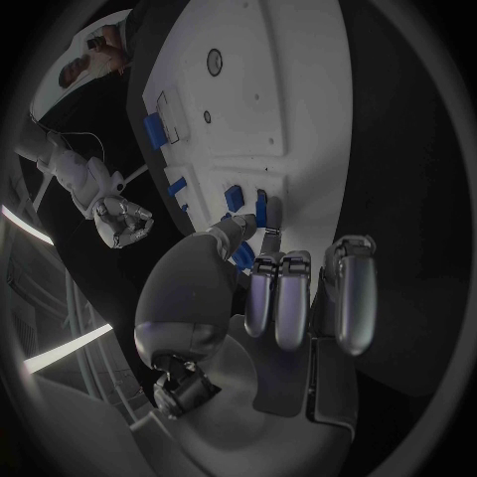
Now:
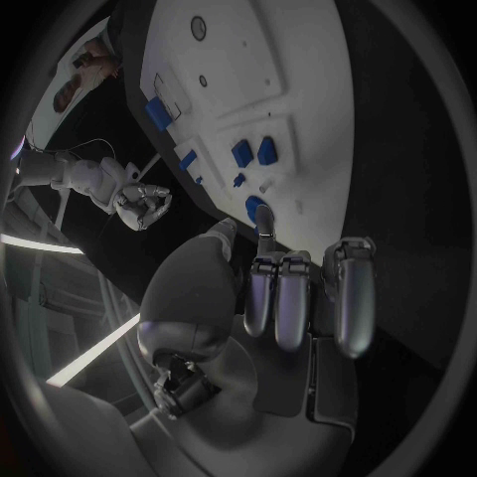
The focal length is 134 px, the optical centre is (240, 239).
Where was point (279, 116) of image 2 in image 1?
[276, 175]
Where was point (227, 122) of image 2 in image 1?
[223, 163]
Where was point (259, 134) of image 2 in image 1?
[254, 185]
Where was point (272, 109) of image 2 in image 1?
[270, 166]
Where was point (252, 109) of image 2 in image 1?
[251, 159]
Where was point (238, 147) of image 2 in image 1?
[232, 192]
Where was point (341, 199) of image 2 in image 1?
[322, 256]
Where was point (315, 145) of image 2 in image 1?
[305, 207]
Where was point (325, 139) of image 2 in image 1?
[315, 204]
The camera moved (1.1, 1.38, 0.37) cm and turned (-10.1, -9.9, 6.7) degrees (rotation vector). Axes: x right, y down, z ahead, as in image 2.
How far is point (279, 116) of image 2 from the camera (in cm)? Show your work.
Same point in image 1: (276, 175)
Lens distortion: too large to triangulate
Depth ~ 9.7 cm
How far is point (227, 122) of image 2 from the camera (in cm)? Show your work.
Same point in image 1: (223, 163)
Lens distortion: too large to triangulate
Depth ~ 14.8 cm
